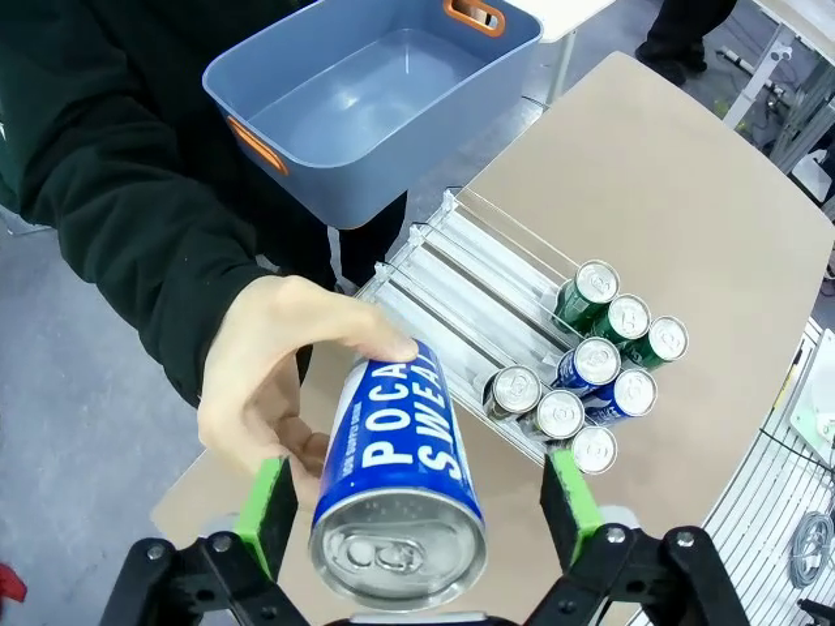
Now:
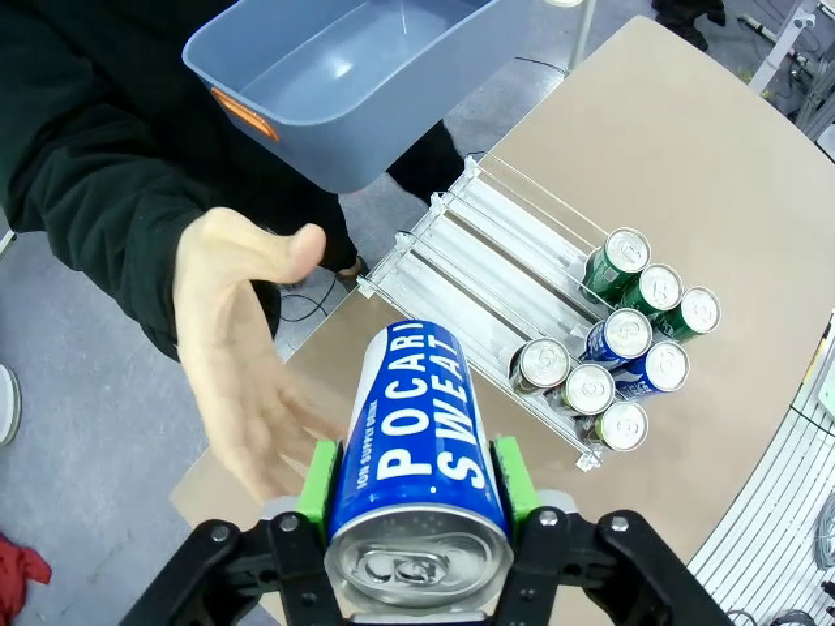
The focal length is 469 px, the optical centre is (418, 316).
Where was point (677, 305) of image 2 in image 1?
[645, 334]
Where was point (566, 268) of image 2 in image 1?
[539, 298]
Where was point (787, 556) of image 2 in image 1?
[762, 575]
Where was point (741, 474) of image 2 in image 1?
[711, 496]
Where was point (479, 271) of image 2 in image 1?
[455, 301]
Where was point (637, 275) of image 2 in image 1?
[606, 306]
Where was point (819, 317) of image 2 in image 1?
[790, 345]
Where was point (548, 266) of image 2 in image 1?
[522, 297]
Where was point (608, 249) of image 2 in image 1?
[579, 281]
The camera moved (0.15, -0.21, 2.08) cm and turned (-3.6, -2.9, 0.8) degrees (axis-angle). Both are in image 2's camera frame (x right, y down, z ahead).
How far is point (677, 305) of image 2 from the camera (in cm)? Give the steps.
Same point in image 1: (645, 334)
Lens distortion: too large to triangulate
Depth by eye ≈ 44.8 cm
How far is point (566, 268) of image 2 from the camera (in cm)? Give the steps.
Same point in image 1: (539, 298)
Lens distortion: small
Without the rotation = (539, 298) rotated by (3.6, 2.9, -0.8) degrees = (565, 266)
Parallax in y = 266 − 268 = -2 px, too small to triangulate
Depth by eye ≈ 60.5 cm
